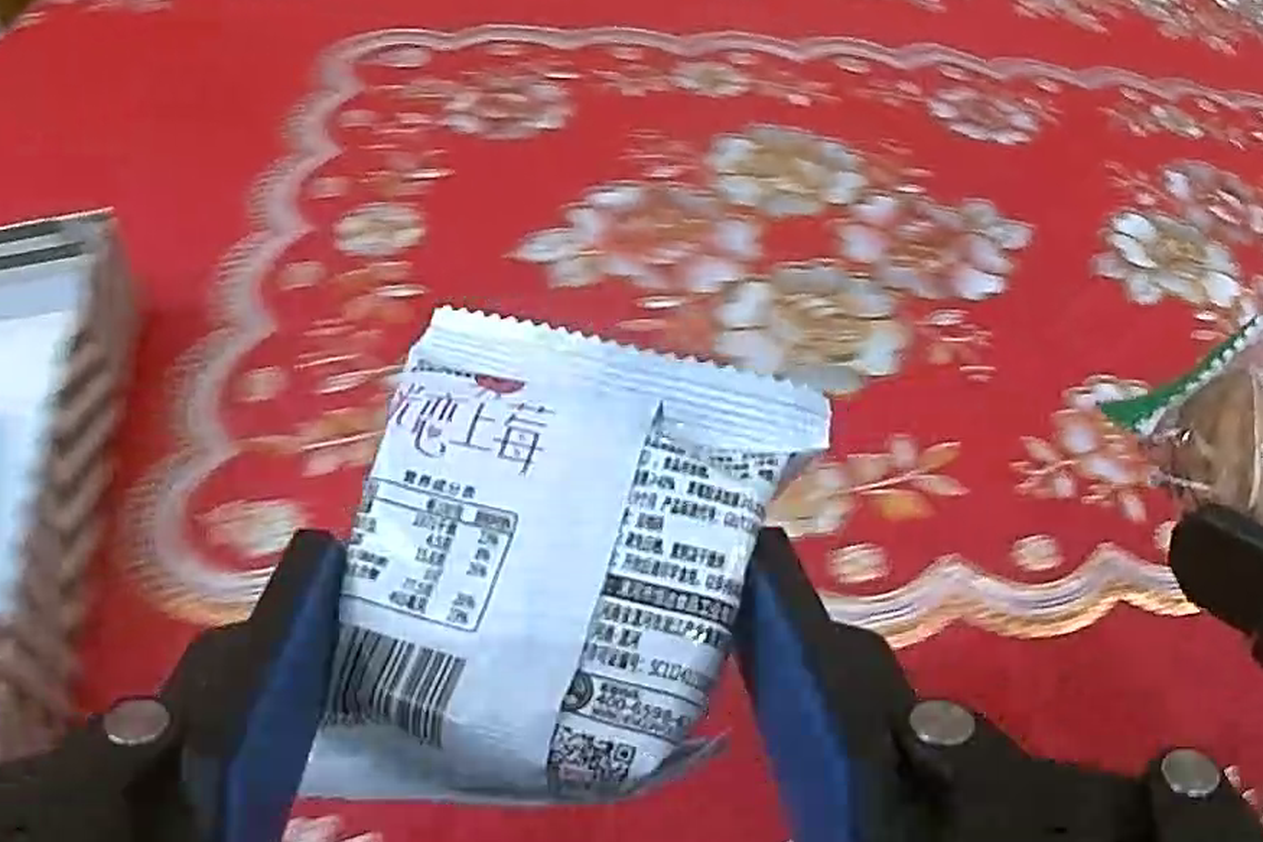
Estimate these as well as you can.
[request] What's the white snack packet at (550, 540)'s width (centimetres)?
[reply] 5
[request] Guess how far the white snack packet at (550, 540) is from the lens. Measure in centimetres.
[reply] 11
